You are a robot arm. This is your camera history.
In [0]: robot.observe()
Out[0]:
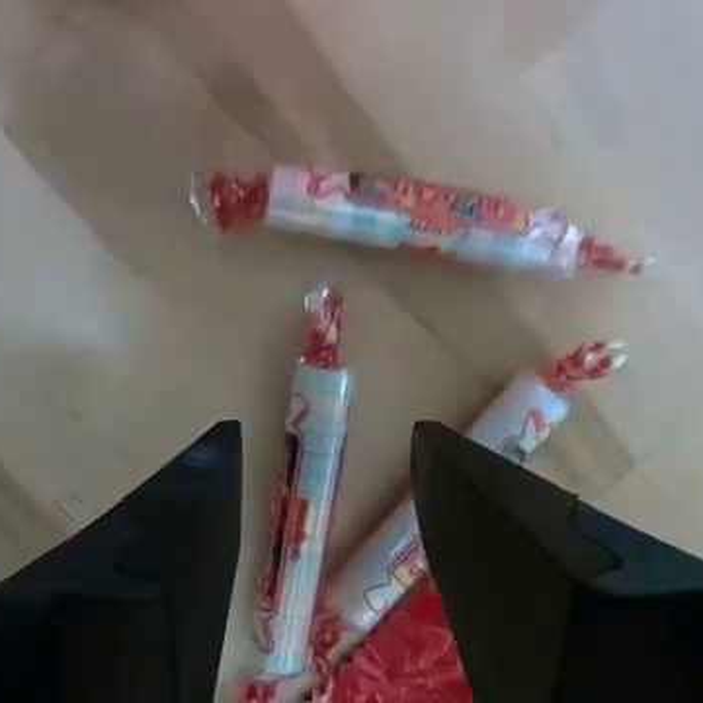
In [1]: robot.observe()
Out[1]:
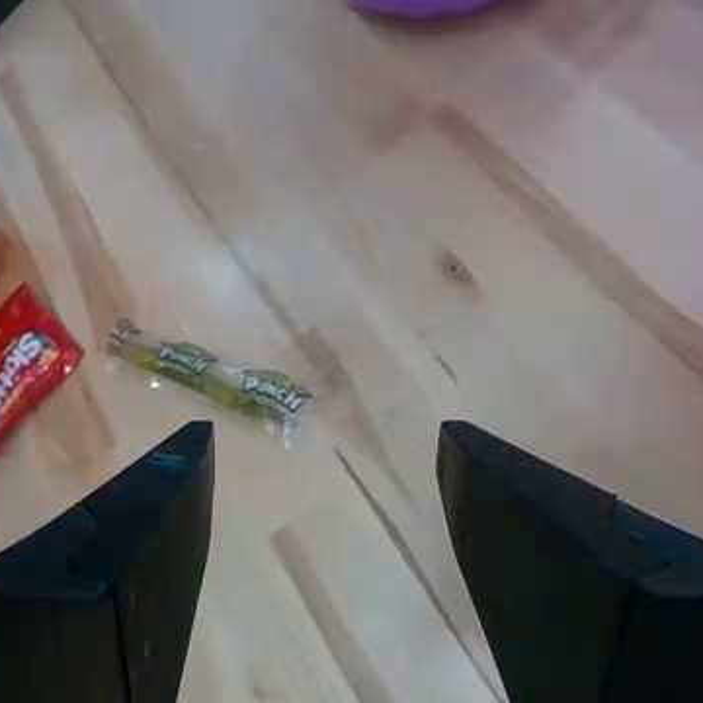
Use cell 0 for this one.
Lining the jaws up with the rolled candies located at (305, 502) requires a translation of 1 centimetre to the left and 2 centimetres down.
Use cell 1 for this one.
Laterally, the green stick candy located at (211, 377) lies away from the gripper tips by 4 centimetres to the left.
